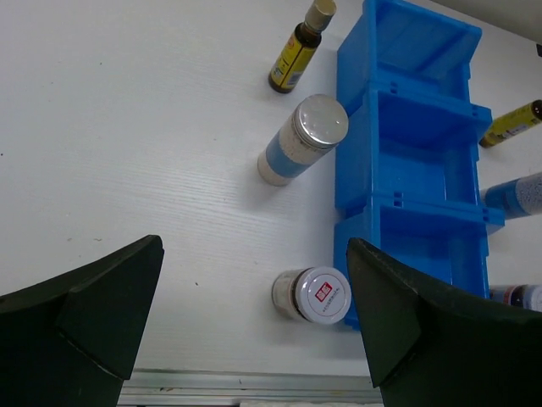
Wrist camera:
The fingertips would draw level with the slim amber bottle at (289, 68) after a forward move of 0.356 m.
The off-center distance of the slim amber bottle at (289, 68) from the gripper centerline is 0.037 m to the right.
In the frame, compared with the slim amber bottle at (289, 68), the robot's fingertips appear lower.
